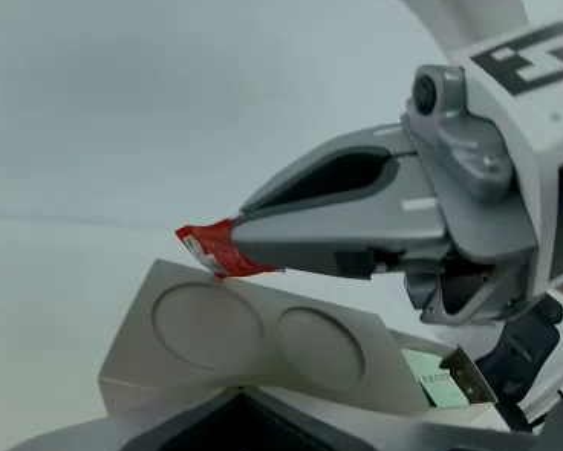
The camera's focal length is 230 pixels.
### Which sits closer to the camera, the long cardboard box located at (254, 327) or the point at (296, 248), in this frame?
the point at (296, 248)

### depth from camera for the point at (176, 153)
324 millimetres

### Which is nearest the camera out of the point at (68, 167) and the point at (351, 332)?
the point at (351, 332)

